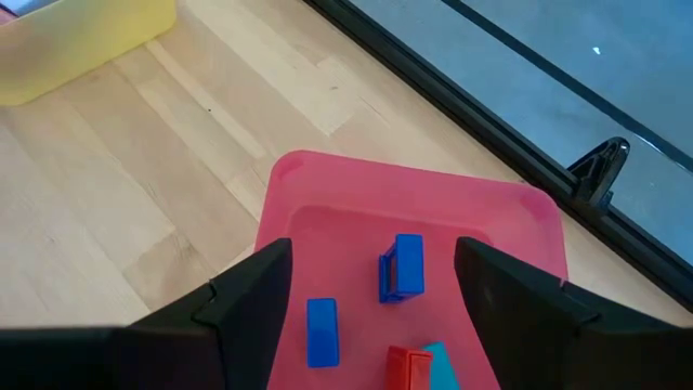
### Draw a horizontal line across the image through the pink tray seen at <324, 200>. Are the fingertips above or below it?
below

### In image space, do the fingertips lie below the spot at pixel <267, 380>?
no

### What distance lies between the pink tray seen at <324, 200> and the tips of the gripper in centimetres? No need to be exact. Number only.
18

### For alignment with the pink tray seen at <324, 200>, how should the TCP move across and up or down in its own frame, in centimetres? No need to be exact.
left by 3 and down by 5

